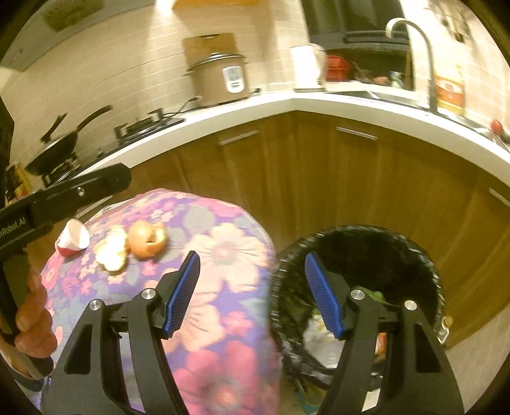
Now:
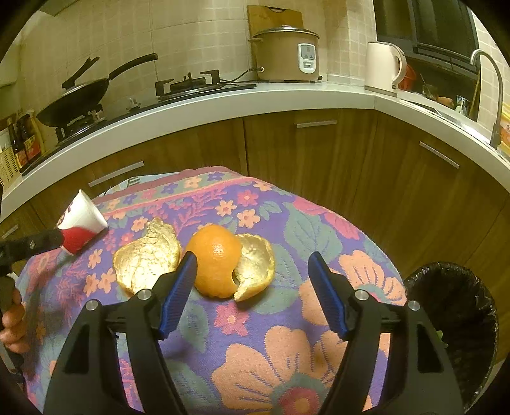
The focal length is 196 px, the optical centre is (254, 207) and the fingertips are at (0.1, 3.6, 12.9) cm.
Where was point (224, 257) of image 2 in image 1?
[142, 234]
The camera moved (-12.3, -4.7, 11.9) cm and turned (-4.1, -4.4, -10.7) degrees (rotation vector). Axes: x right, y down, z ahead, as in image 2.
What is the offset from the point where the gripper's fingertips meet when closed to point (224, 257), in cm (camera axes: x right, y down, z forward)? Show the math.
Same point in image 1: (142, 234)
Lens distortion: too large to triangulate
Depth by eye ≈ 14.4 cm
Right of the camera ≈ -2.3 cm
Down from the camera ≈ 3.8 cm
Offset = (right, down, depth) − fingertips = (-2.3, 3.8, 14.4) − (0.1, 3.6, 12.9) = (-2.4, 0.2, 1.5) cm
Would closing now pinch that exact spot? maybe
